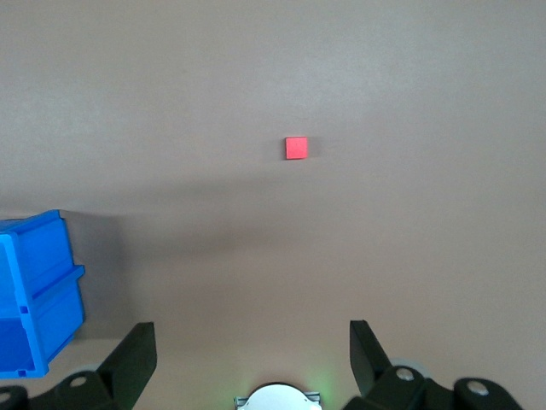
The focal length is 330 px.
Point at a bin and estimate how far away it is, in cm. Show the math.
Position in the image: (39, 289)
Edges: (42, 213), (42, 377)
Apparent size = 377 − 213 = 164 px
Real size ≈ 27.3 cm
Distance from the camera = focal length × real size / apparent size = 330 × 27.3 / 164 = 54.9 cm
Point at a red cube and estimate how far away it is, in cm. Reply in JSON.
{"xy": [296, 148], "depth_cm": 55.8}
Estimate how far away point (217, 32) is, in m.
0.546
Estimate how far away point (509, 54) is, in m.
0.543
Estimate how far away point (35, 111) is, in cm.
58.3
